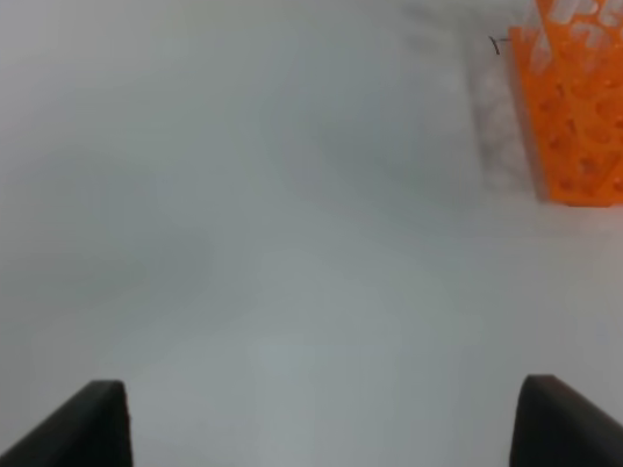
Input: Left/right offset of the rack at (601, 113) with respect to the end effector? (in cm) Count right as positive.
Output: 16.9
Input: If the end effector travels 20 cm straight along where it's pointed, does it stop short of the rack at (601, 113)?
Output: Yep.
